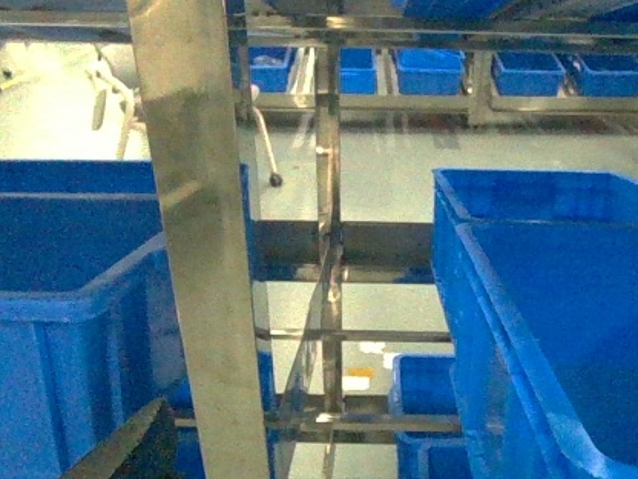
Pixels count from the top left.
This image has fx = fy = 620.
The steel post located at (201,284) lies to the gripper's left.
Projected onto the approach axis, the distance from the fingertips to the steel post located at (201,284) comes to 18 centimetres.
